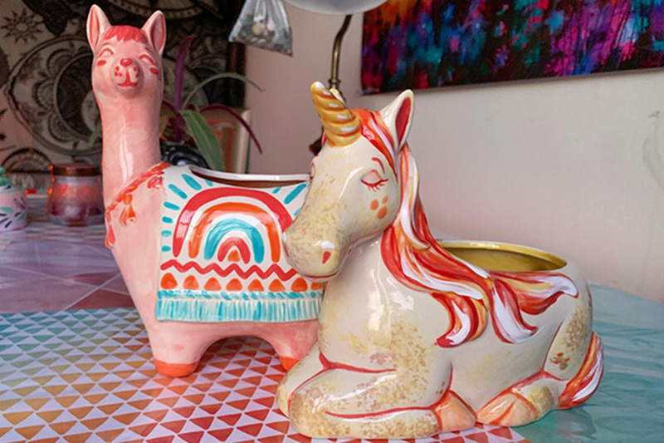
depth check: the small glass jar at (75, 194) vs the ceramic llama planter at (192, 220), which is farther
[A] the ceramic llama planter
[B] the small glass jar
B

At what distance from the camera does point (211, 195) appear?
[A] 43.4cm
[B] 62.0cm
B

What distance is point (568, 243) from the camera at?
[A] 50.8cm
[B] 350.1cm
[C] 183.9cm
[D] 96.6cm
D

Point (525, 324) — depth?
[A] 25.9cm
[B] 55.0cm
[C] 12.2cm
B

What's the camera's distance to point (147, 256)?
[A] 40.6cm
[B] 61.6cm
B

